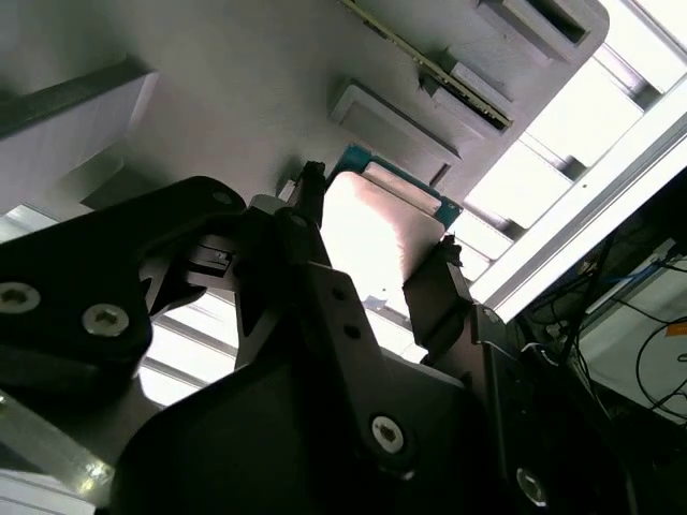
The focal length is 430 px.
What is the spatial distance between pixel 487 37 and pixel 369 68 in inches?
1.83

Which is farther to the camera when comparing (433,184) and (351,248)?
(433,184)

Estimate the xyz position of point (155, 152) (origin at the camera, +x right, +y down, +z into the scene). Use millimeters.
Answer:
(-84, -46, 192)

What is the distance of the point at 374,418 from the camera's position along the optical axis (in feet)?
0.211

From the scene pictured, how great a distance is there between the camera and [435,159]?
180 mm

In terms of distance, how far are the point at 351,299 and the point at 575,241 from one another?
17.9 centimetres

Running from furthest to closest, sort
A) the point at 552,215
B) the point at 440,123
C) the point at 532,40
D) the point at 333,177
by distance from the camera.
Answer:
the point at 552,215
the point at 440,123
the point at 532,40
the point at 333,177

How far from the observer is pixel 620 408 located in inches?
55.61

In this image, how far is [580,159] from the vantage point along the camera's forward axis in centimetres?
19.7

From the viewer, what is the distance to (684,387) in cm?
130.5

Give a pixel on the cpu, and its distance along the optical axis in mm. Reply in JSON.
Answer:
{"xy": [369, 232], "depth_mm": 142}

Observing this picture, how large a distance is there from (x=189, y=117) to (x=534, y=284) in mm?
195

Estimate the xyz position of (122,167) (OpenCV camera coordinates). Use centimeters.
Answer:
(-10.1, -4.0, 19.5)

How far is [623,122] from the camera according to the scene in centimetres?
18.7

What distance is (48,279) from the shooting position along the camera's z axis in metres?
0.065

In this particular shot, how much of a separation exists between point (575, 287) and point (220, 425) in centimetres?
128.1

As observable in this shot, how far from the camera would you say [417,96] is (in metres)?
0.175

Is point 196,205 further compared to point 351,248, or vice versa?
point 351,248
